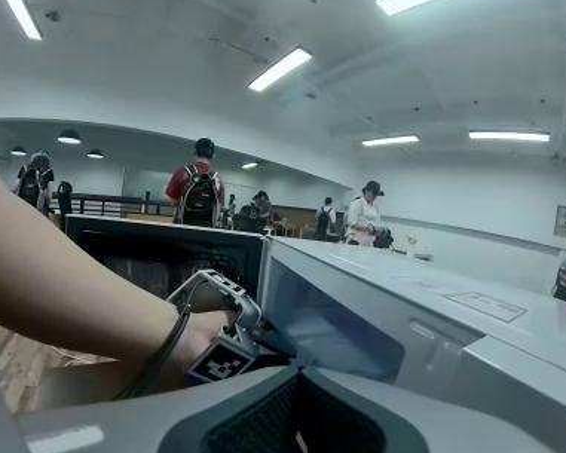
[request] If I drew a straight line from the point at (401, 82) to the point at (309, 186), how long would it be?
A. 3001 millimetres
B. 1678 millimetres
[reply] A
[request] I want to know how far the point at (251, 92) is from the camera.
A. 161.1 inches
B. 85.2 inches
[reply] A
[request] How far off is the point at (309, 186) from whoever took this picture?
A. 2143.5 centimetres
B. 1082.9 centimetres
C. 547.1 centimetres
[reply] C
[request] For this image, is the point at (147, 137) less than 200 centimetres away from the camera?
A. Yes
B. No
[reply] B
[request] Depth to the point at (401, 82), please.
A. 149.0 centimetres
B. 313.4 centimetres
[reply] B
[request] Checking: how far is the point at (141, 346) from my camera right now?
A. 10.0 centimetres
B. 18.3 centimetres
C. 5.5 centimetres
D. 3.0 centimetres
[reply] B
